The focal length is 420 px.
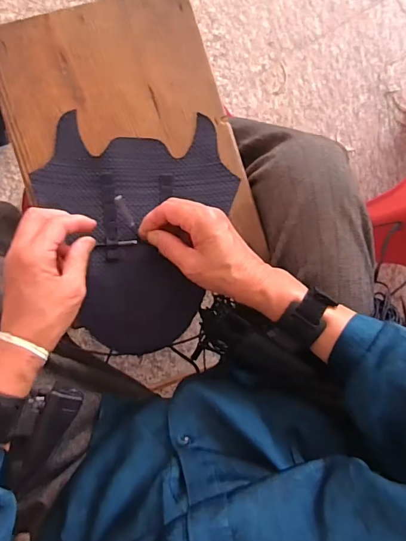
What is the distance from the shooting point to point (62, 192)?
0.44 m

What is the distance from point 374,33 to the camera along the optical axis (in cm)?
90.8

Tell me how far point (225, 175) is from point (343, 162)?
123 mm

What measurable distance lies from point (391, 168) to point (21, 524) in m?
0.90

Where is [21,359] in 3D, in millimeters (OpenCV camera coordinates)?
(-148, 73, 341)

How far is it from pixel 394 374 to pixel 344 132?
68.7 cm

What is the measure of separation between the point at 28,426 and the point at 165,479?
0.12 meters

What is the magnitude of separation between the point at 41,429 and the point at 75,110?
0.32 m

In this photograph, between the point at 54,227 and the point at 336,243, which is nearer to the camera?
the point at 54,227

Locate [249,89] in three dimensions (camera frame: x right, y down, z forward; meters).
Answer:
(0.097, -0.382, 0.882)

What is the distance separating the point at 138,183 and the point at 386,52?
757 mm

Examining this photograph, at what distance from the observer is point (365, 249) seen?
44.2cm

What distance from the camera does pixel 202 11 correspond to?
882mm

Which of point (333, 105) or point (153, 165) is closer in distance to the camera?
point (153, 165)

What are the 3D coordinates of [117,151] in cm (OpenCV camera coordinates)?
(-9.2, -12.8, 45.2)

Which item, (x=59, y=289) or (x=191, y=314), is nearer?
(x=59, y=289)

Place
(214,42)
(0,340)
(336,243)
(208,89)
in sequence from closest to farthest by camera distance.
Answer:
(0,340), (336,243), (208,89), (214,42)

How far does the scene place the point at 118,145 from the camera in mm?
452

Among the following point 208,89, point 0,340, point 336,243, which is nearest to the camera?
point 0,340

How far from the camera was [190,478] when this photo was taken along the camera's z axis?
0.34 metres

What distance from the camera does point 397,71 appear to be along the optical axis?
909 mm

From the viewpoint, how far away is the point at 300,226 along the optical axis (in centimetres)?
41.7

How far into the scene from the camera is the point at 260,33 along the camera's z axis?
88.9cm
